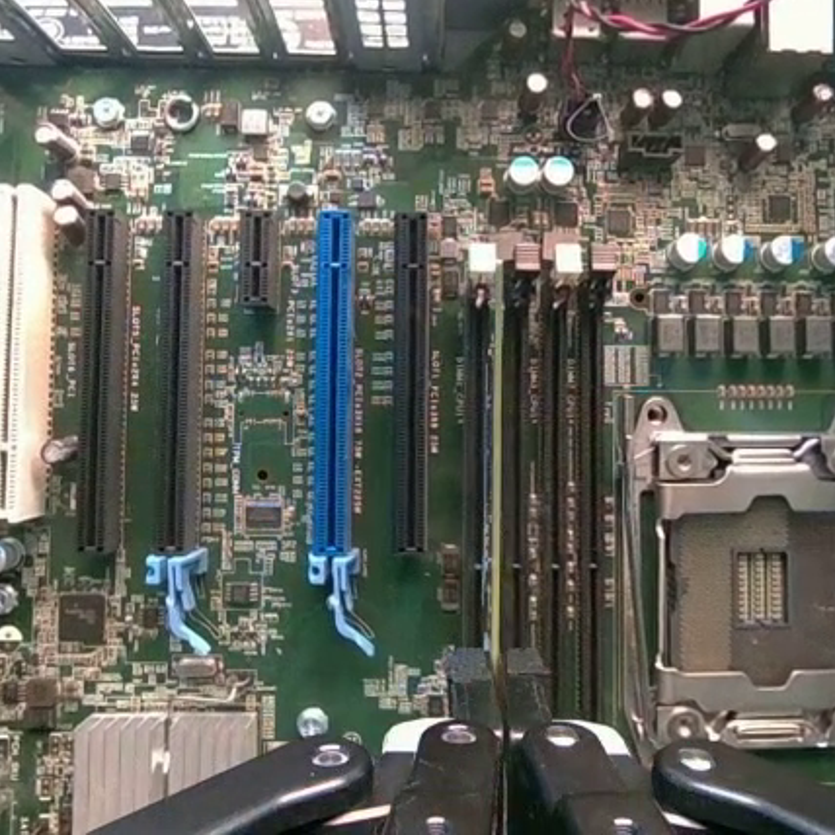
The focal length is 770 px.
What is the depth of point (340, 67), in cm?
21.3
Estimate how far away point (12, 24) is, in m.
0.191
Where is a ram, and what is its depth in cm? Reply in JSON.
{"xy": [498, 465], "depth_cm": 20.4}
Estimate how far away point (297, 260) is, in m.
0.211
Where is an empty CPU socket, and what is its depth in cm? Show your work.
Position in the image: (763, 582)
Endpoints: (757, 436), (773, 746)
Apparent size = sqrt((773 - 757)^2 + (746 - 436)^2) = 310 px
Physical size: about 8.3 cm
Distance = focal length * physical size / apparent size = 770 * 8.3 / 310 = 20.6 cm
